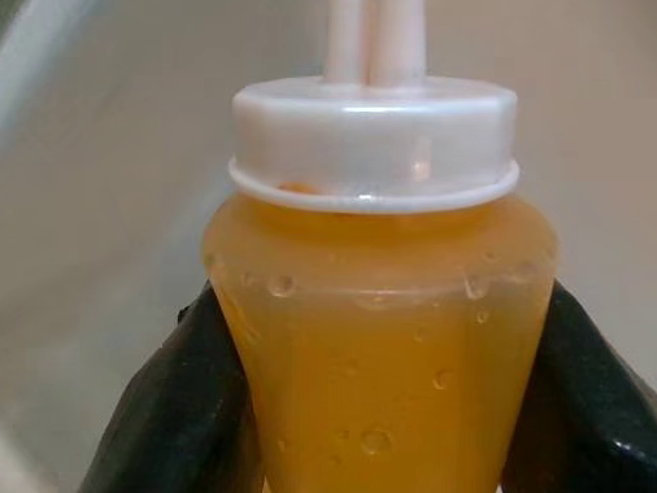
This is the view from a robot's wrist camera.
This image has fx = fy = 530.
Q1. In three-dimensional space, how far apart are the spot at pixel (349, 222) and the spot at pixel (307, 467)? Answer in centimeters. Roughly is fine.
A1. Approximately 3cm

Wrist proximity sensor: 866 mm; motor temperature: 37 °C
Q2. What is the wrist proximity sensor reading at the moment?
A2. 866 mm

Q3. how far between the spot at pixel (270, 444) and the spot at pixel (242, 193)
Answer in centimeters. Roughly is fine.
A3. Approximately 3cm

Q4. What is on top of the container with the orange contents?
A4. A white cap

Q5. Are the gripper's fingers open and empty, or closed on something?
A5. Closed on something

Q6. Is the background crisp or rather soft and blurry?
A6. Soft and blurry

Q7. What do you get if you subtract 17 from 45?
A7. 28

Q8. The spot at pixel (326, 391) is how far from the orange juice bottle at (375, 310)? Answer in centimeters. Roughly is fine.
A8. Approximately 1cm

